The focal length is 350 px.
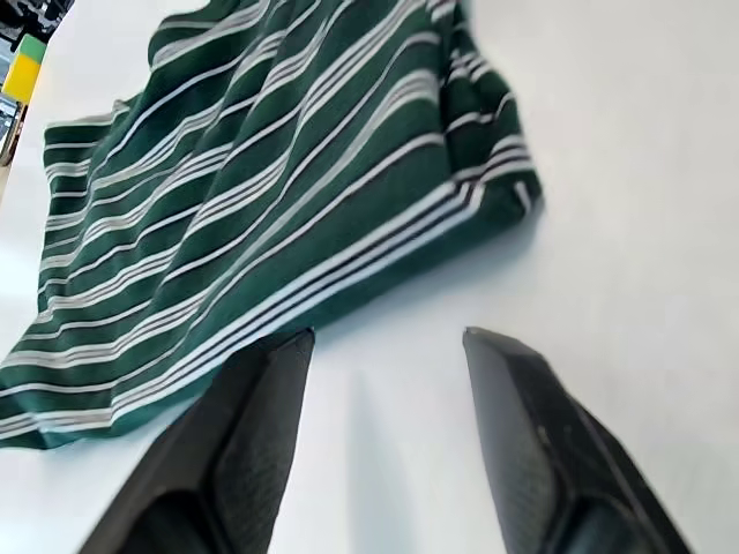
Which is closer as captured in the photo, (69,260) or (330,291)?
(330,291)

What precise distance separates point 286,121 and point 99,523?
16.4 centimetres

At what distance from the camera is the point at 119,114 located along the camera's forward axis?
0.946ft

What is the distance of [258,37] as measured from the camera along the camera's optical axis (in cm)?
20.8

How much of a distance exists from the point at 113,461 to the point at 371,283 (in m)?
0.177

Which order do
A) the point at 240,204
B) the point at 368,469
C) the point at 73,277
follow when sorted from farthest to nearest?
the point at 73,277 → the point at 240,204 → the point at 368,469

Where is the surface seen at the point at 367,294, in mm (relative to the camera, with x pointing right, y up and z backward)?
(-4, 2, -127)

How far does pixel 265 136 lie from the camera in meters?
0.167

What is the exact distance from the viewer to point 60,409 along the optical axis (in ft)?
0.674

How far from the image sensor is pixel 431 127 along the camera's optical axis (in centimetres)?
10.7

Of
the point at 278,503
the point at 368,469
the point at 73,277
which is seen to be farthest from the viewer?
the point at 73,277

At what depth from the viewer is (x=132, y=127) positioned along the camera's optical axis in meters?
0.245

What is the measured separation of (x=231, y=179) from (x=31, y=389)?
7.32 inches

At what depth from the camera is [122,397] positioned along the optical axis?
18.0cm

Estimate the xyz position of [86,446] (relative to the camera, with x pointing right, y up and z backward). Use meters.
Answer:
(-0.173, -0.085, -0.206)

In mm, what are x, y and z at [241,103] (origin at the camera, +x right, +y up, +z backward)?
(-74, 107, -190)

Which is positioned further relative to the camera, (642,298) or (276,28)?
(276,28)

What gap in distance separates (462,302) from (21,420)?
0.277 m

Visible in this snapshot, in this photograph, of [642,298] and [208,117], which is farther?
[208,117]

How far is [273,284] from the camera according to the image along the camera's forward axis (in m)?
0.137

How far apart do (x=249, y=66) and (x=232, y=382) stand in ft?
0.662

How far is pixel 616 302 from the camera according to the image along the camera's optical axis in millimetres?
92

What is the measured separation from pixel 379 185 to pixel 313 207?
3.2 cm
